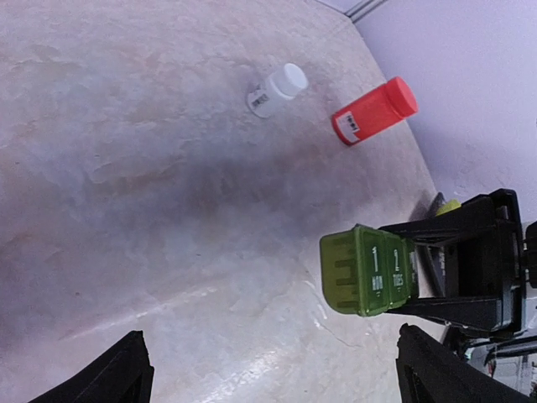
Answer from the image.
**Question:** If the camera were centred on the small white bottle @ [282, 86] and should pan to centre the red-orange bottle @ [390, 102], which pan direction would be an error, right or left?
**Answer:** Left.

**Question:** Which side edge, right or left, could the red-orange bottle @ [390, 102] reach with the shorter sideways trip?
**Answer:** Right.

